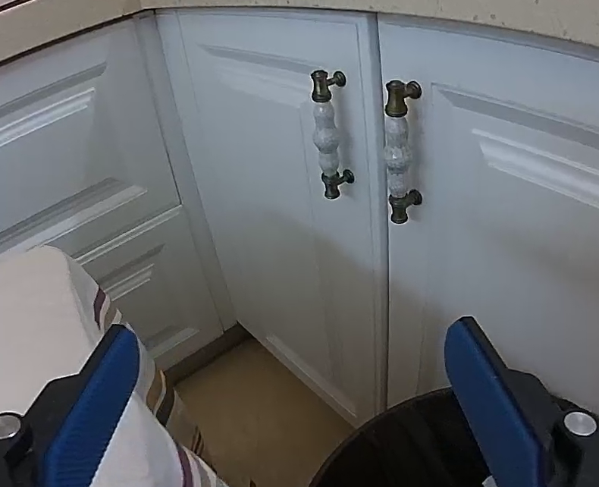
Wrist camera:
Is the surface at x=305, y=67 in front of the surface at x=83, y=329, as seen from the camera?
no
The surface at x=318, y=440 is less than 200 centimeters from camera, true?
yes
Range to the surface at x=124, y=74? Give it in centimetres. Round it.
I'd estimate 59 centimeters.
